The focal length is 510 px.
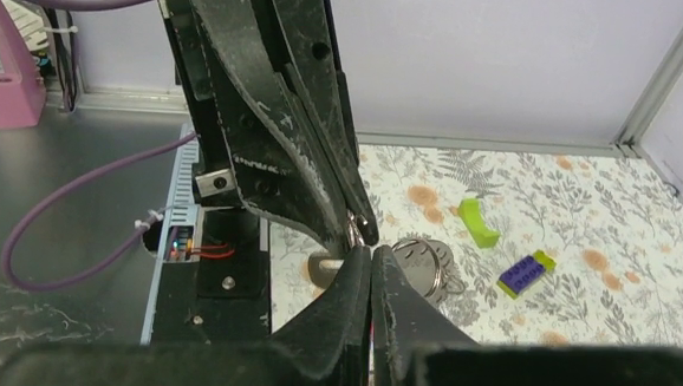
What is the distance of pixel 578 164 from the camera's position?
2.906 feet

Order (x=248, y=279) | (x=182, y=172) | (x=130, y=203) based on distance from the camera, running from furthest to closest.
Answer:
(x=182, y=172) > (x=130, y=203) > (x=248, y=279)

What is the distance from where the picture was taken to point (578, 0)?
2.653ft

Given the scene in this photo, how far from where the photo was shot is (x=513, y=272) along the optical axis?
0.652 m

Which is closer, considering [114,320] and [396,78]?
[114,320]

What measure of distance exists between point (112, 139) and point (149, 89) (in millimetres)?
129

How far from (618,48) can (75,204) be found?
897mm

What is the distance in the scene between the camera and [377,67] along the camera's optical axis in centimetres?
86.1

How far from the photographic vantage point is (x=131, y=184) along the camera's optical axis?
69.6 cm

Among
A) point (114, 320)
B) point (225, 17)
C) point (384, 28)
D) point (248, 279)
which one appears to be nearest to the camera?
point (225, 17)

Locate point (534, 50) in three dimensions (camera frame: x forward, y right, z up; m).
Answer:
(0.863, 0.335, 0.248)

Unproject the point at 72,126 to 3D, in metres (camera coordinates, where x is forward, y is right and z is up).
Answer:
(0.766, -0.390, 0.096)

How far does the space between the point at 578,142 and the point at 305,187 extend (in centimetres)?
96.3

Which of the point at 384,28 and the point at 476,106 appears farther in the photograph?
the point at 476,106

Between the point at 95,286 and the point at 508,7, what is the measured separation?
0.711 meters

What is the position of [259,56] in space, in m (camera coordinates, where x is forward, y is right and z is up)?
(0.197, -0.031, 0.052)

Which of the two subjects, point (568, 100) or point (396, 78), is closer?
point (396, 78)

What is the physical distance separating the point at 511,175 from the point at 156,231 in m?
0.548

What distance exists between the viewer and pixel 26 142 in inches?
28.58

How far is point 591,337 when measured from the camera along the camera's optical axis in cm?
61.5

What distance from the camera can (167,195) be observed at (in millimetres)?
689

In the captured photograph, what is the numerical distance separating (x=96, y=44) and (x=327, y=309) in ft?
2.707

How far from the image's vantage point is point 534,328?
61.1cm
